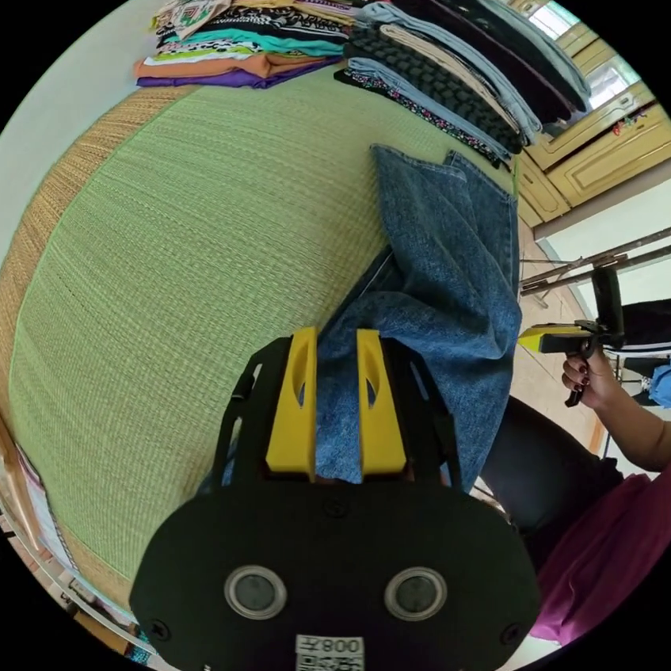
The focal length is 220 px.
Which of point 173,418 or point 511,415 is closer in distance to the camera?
point 173,418

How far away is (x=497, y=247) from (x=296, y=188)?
1.213 ft

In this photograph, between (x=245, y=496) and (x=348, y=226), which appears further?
(x=348, y=226)

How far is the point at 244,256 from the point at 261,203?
3.42 inches

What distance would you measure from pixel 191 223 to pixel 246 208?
8.3cm

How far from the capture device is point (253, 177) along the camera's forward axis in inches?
10.99

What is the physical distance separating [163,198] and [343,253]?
0.301 meters

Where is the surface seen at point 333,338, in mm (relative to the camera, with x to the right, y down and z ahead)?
(-2, 3, 240)

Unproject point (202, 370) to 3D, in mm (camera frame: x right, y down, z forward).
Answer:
(-163, 42, 243)

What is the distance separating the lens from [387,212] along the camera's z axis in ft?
0.935

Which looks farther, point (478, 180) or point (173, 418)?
point (478, 180)

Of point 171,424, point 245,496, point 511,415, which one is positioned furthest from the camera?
point 511,415

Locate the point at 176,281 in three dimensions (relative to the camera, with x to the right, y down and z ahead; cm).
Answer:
(-20.9, -7.1, 24.4)

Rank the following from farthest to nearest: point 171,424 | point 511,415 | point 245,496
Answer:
point 511,415
point 171,424
point 245,496

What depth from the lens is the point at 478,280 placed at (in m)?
0.288

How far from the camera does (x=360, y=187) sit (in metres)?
0.309

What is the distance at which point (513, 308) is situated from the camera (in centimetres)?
27.9

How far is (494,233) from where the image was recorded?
338 millimetres

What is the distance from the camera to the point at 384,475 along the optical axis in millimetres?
60

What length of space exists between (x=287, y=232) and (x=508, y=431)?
18.77 inches

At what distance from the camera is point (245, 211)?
272 mm

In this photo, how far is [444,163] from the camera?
353 millimetres

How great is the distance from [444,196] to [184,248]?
1.393 feet
